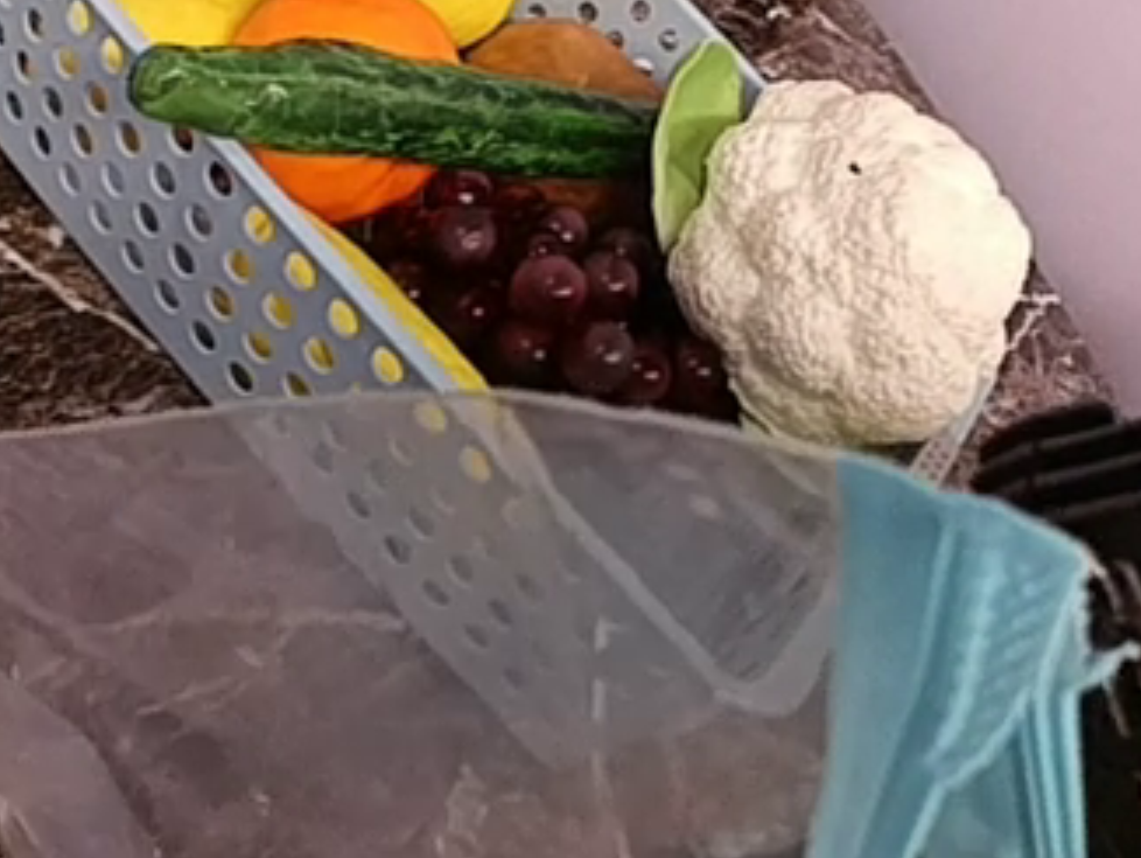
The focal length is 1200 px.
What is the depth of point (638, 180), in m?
0.35
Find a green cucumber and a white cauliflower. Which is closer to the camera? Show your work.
Green cucumber: pixel (299, 96), depth ≈ 23.4 cm
White cauliflower: pixel (852, 250), depth ≈ 31.6 cm
Depths: 23.4 < 31.6
Closer: green cucumber
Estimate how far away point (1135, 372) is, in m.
0.73
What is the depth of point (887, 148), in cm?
32.3
